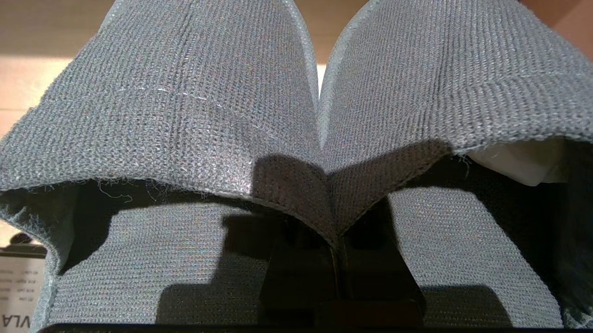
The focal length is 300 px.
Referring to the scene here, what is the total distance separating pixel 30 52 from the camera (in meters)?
0.64

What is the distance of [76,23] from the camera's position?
0.65 m

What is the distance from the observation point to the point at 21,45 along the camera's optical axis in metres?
0.64

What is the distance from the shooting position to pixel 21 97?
62.4cm

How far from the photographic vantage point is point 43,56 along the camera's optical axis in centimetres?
63.8

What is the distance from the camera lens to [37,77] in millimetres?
631

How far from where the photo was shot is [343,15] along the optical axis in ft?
2.12

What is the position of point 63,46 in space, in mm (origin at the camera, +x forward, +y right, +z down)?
(642, -511, -262)

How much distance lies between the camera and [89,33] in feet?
2.12

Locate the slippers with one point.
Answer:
[319, 116]
